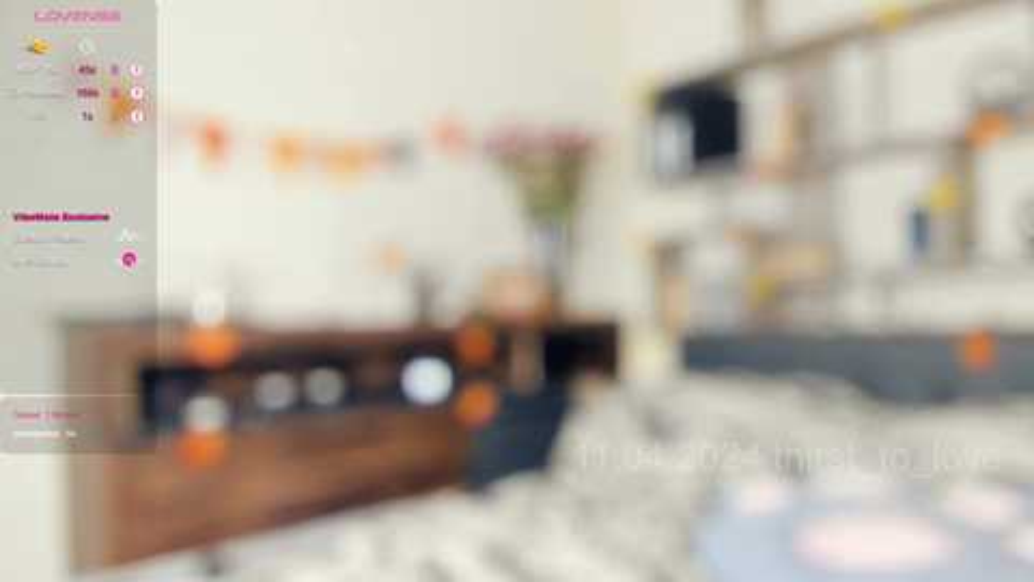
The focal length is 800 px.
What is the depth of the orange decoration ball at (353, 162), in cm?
219.3
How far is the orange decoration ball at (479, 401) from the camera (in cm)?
234.4
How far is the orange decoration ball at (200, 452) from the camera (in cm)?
175.3
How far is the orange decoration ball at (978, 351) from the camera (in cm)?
186.6
